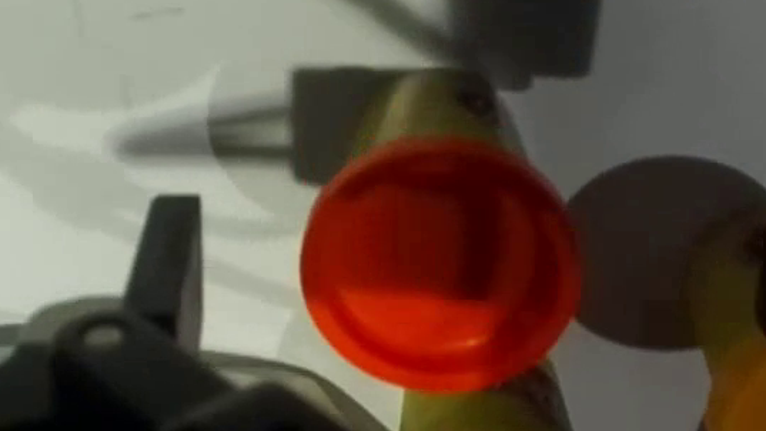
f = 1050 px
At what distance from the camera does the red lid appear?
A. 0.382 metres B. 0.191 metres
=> B
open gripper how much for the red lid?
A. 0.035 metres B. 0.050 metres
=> B
